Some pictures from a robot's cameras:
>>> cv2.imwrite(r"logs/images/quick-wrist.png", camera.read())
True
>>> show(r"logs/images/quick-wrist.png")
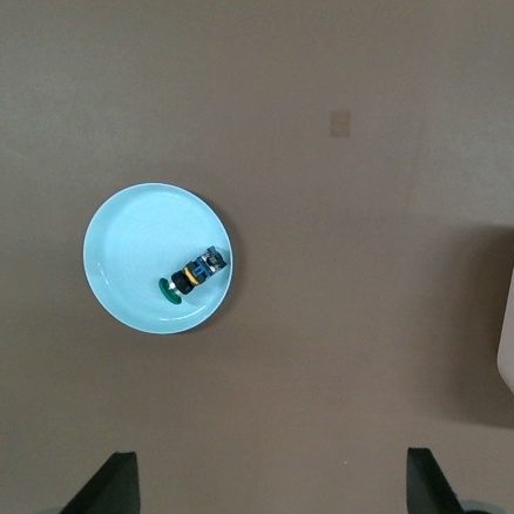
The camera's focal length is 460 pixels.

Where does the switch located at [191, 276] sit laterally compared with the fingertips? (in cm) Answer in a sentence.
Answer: Laterally, the switch located at [191, 276] lies away from the gripper tips by 12.2 cm left.
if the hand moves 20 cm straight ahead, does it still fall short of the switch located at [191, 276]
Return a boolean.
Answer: true
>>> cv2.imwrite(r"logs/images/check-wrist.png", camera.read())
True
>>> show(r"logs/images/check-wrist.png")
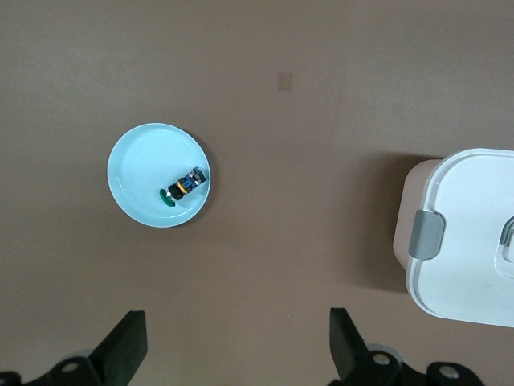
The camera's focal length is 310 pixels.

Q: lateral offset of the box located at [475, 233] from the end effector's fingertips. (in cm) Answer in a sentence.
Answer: Seen from the wrist camera, the box located at [475, 233] is offset from the fingertips by 28.9 cm right.
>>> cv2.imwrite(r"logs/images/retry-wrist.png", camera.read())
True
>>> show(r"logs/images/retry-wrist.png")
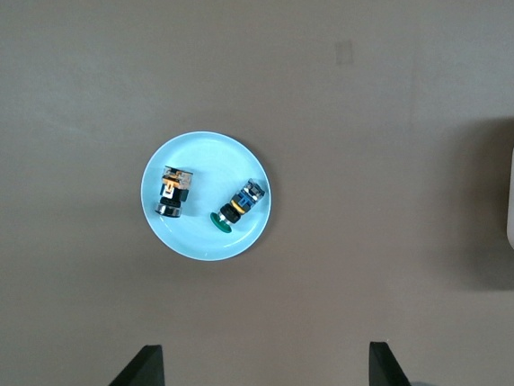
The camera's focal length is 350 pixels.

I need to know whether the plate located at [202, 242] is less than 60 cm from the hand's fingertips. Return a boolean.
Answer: true
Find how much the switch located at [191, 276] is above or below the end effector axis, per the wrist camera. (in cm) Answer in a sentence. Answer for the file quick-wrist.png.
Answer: In the end effector frame, the vertical misalignment between the approach axis and the switch located at [191, 276] is 4.0 cm up.
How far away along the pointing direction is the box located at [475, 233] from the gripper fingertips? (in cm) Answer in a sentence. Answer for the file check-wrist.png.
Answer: The axial distance from the jaws to the box located at [475, 233] is 23.6 cm.
